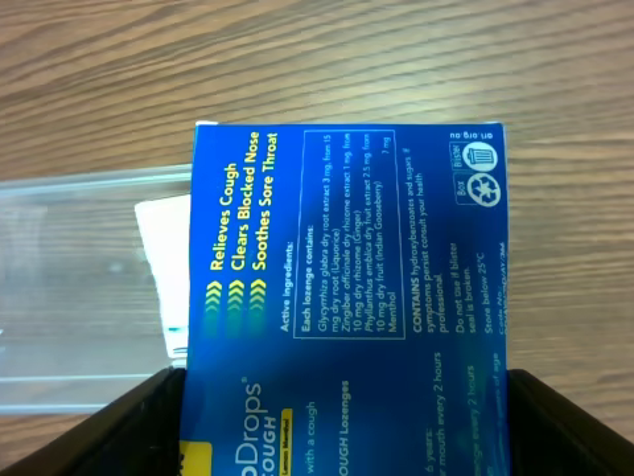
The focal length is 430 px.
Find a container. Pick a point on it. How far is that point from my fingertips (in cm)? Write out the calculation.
Where the fingertips would meet: at (338, 393), depth ~ 9.5 cm
Container: at (48, 335), depth ~ 35.8 cm
Ahead = object depth - fingertip depth = 35.8 - 9.5 = 26.3 cm
Right of the fingertips ~ -24.6 cm
Down from the fingertips ~ 4.9 cm
Total distance = sqrt(ahead**2 + right**2 + down**2) = sqrt(26.3**2 + (-24.6)**2 + 4.9**2) = 36.3 cm
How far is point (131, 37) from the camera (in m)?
0.315
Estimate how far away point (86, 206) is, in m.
0.338
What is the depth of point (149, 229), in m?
0.279
